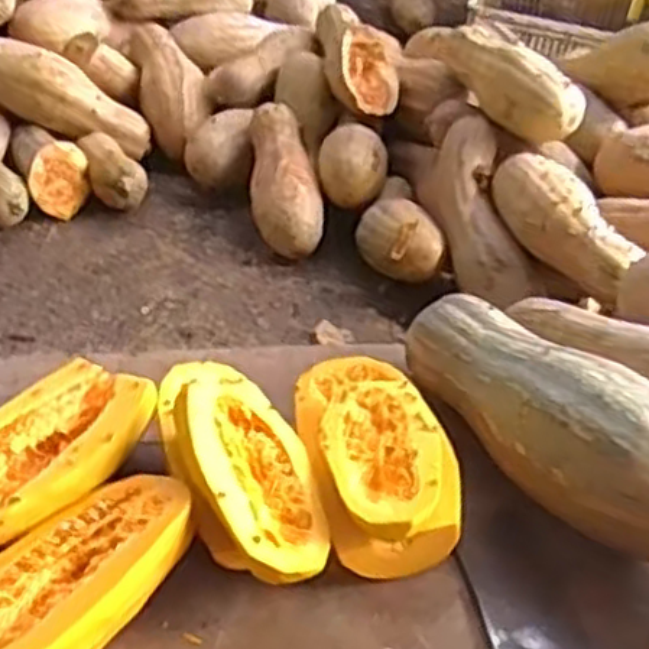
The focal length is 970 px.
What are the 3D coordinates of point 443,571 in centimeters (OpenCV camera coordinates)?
(9.6, 20.0, 76.3)

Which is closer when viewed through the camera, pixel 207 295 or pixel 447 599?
pixel 447 599

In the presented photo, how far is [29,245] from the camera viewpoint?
1745 mm

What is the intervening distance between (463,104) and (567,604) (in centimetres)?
125.5

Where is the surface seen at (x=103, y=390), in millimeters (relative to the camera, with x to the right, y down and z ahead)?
(-191, 59, 841)

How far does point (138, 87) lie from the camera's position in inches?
81.08

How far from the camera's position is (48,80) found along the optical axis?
1.916m

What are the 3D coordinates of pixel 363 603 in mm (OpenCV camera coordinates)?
(31, 219, 741)

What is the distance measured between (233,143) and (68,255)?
407 millimetres

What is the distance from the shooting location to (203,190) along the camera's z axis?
1926 mm

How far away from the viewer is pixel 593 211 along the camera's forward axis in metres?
1.489

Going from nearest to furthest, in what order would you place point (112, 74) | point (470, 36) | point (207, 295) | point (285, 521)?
point (285, 521)
point (207, 295)
point (470, 36)
point (112, 74)

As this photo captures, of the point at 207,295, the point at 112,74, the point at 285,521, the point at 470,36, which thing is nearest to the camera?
the point at 285,521

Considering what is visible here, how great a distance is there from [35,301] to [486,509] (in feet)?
3.328

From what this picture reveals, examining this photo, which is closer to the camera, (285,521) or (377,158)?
(285,521)

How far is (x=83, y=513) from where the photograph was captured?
73.0 cm

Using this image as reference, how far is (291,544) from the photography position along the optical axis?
70.5cm

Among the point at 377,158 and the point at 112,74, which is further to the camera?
the point at 112,74

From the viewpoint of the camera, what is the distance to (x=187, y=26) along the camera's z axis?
2.232m

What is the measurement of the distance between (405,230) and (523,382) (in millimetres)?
819

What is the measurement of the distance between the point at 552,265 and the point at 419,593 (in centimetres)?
84.8

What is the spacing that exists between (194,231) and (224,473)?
114.6 centimetres

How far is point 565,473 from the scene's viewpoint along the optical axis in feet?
2.507
